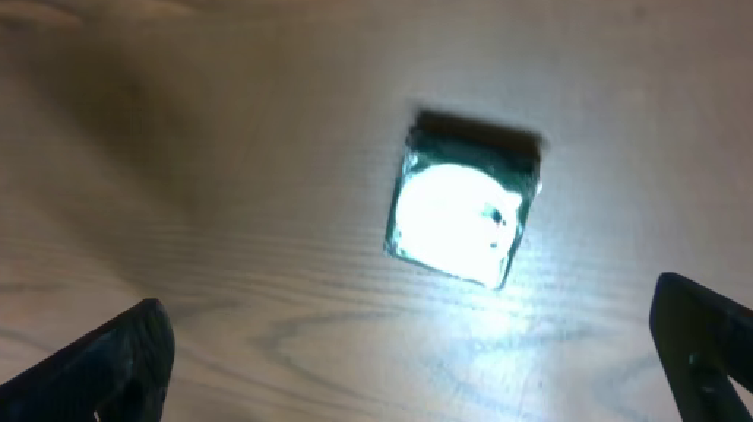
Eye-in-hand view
In this wrist-cam shot, is the teal packet near (468, 174) on the left or the right side of the fingers? Answer in a sentence.
Answer:
The answer is right.
Distance the end effector must still advance to draw level with the teal packet near (468, 174)? Tell me briefly.
Answer:
Close to 12.1 centimetres.
